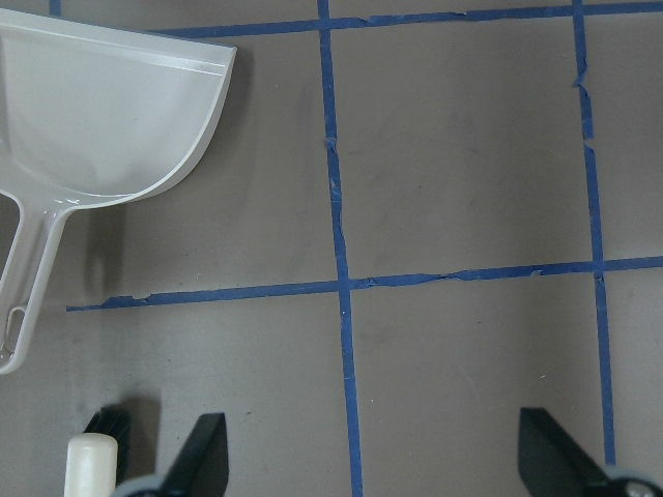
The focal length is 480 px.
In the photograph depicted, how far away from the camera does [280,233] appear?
44.1cm

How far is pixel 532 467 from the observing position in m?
0.135

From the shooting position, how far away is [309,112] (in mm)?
441

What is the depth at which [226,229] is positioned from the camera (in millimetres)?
439

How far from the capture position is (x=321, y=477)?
443 mm

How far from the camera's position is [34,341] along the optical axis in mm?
434

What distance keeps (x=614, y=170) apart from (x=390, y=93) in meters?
0.222

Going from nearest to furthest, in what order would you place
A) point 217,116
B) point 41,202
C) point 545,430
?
point 545,430, point 41,202, point 217,116

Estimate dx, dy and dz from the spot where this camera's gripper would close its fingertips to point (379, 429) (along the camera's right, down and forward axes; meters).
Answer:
(0.031, 0.109, 0.284)

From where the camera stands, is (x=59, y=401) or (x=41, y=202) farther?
(x=59, y=401)

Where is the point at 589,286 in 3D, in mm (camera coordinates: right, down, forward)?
(239, 35, 449)

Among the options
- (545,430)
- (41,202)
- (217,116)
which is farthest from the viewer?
(217,116)

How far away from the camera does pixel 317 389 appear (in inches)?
17.42

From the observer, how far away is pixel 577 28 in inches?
17.61

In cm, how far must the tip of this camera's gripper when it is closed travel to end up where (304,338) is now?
28.6

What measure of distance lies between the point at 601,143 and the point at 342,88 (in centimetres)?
24.7

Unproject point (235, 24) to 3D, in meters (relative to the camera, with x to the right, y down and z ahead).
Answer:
(-0.089, -0.204, 0.439)

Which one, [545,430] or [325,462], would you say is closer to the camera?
[545,430]

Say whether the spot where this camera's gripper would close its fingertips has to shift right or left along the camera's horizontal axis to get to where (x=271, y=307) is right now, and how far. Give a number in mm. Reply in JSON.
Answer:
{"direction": "left", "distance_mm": 68}

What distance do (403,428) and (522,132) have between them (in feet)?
0.970

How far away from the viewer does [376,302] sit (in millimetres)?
444

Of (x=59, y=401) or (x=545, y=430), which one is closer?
(x=545, y=430)

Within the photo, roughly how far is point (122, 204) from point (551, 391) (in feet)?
1.415

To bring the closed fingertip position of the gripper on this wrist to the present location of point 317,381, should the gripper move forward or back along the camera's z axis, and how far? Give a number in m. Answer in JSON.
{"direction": "forward", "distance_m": 0.282}

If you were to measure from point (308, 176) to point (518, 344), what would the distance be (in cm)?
24.9

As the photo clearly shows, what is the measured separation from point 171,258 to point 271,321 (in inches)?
4.25

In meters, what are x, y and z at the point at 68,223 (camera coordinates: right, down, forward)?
(-0.240, -0.023, 0.435)
